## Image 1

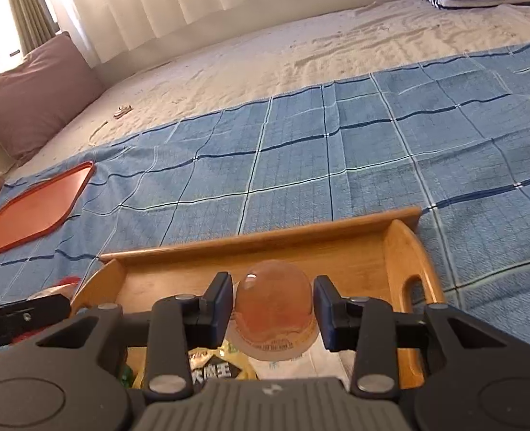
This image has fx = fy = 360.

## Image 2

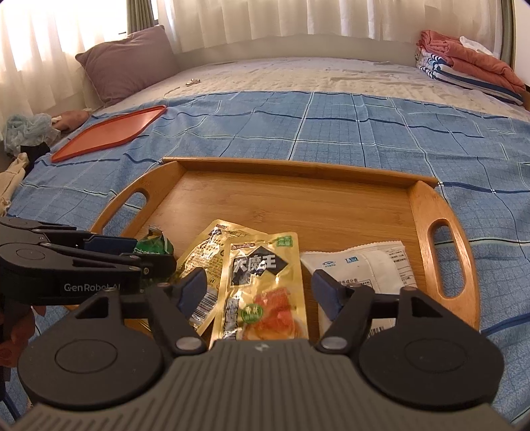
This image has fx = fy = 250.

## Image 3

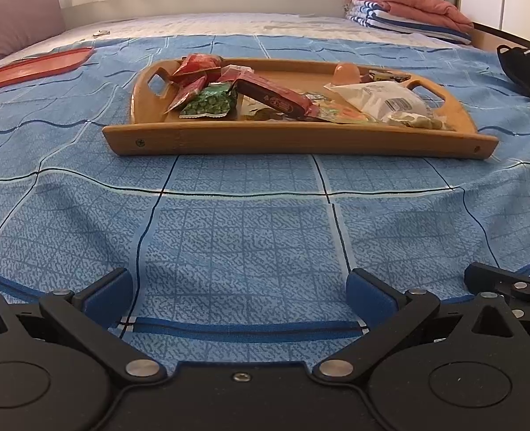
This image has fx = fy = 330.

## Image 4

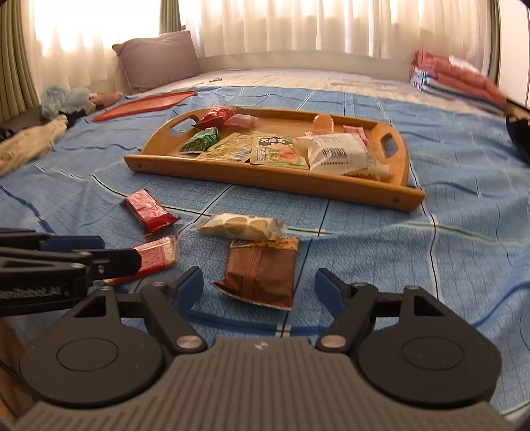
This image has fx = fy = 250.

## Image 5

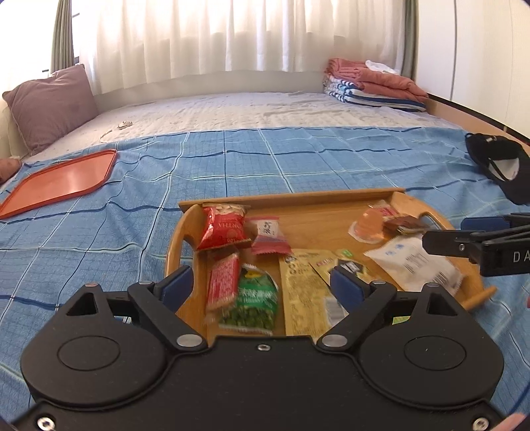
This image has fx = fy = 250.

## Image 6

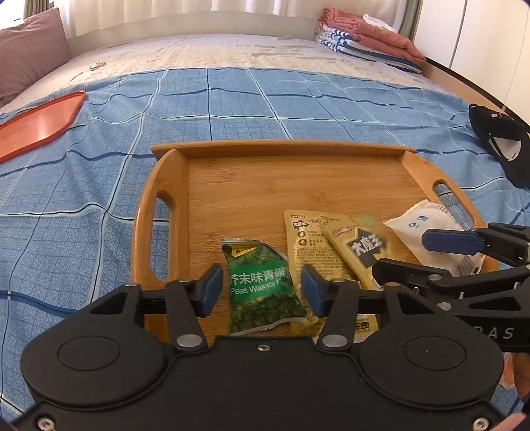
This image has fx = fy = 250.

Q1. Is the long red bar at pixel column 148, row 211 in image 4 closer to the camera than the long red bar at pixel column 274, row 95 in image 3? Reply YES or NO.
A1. YES

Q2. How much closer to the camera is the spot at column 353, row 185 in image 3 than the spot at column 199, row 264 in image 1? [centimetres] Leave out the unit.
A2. 15.2

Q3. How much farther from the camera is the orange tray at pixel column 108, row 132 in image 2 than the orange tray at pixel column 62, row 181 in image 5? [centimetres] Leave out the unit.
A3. 13.0

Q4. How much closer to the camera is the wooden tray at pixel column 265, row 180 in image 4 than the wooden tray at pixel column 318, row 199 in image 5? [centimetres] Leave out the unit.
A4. 11.0

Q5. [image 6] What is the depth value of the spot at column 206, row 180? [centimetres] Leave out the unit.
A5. 24.9

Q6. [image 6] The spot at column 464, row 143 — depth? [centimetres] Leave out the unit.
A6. 45.4

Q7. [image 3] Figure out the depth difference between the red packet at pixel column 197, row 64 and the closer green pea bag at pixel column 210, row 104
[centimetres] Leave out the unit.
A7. 6.6

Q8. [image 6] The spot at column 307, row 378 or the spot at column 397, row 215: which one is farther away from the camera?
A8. spot at column 397, row 215

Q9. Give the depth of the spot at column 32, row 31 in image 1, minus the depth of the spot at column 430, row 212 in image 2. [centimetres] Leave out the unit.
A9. 105.7

